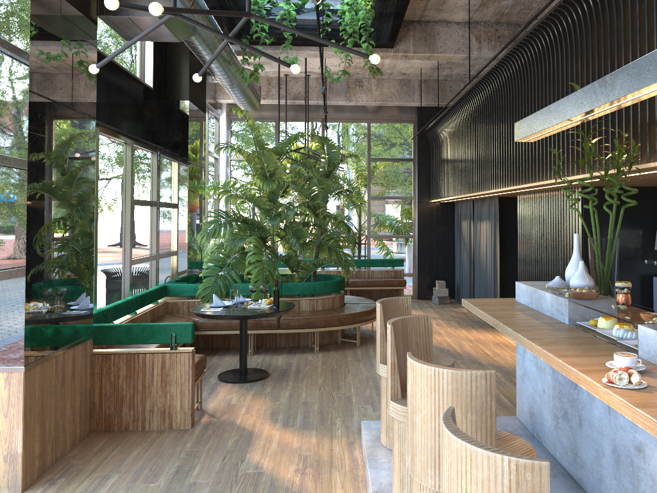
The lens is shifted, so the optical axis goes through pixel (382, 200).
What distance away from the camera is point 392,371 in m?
3.11

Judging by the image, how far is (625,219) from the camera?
232 inches

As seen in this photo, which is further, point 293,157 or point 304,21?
point 293,157

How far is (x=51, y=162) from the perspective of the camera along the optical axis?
3899 mm

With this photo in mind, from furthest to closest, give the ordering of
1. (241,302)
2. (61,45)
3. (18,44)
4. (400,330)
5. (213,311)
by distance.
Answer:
(241,302), (213,311), (61,45), (18,44), (400,330)

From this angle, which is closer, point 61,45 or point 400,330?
point 400,330

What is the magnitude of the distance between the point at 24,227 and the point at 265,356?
3.93 meters

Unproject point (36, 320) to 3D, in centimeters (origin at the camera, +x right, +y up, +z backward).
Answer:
(-226, -78, -371)

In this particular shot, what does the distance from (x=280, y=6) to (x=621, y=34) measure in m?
4.81

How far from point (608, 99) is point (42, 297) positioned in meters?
3.73

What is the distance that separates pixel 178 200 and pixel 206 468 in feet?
14.4

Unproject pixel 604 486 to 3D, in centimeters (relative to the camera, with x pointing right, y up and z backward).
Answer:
(118, -152, -303)

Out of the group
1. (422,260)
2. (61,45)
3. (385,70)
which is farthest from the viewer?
(422,260)

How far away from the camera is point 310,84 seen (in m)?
11.1

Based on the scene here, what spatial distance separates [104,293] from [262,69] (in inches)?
122

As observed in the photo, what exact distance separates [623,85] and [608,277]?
55.7 inches

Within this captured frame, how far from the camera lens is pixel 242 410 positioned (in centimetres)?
505

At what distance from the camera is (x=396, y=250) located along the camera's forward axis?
12.1 meters

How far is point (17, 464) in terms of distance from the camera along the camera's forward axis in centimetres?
354

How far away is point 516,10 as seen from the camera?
24.8ft

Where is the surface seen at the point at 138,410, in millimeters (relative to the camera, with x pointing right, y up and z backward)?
(-1961, -1682, -4575)

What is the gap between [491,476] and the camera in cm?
143

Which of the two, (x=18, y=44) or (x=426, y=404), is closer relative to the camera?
(x=426, y=404)
